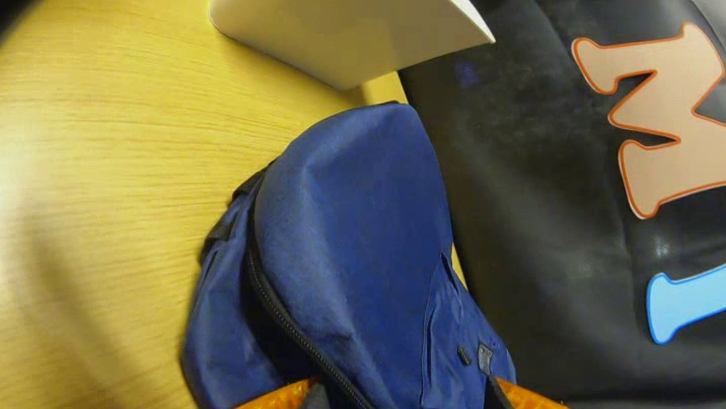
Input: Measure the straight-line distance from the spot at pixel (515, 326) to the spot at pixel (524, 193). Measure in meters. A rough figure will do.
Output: Around 0.28 metres
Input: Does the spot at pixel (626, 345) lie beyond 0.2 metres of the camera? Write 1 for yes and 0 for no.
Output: 1
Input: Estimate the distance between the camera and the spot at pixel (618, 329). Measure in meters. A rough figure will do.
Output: Around 0.42 metres
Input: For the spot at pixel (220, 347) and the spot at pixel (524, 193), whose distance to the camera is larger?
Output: The spot at pixel (524, 193)
